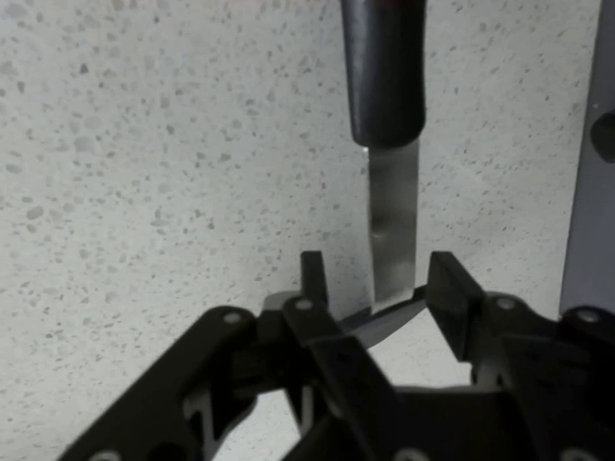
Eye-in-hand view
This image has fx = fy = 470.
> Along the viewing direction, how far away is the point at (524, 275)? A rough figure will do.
0.35 m
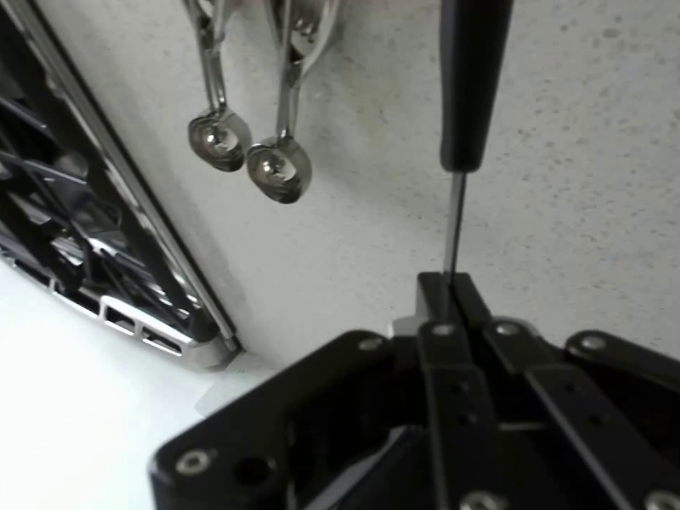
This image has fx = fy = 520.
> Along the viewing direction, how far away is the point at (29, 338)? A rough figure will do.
0.90 m
